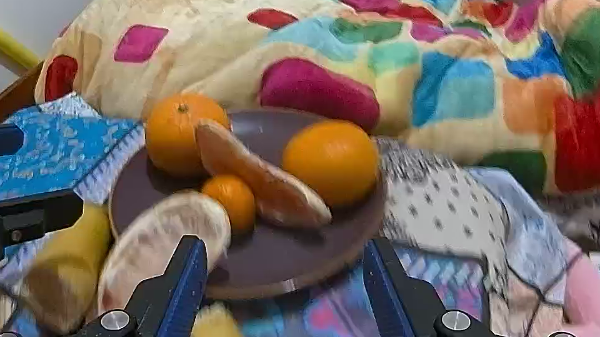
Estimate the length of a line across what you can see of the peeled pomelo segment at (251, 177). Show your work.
True size ≈ 9.8 cm
Edges: (195, 138), (320, 226)
Apparent size = √((320 - 195)² + (226 - 138)²) = 153 px
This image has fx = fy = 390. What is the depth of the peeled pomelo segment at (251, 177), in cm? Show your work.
Distance from the camera = focal length × true size / apparent size = 390 × 9.8 / 153 = 25.0 cm
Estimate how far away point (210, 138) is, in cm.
24.3
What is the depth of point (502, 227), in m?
0.271
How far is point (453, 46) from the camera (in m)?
0.551
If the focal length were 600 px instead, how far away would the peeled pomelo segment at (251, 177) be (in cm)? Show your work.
Distance from the camera = focal length × true size / apparent size = 600 × 9.8 / 153 = 38.4 cm
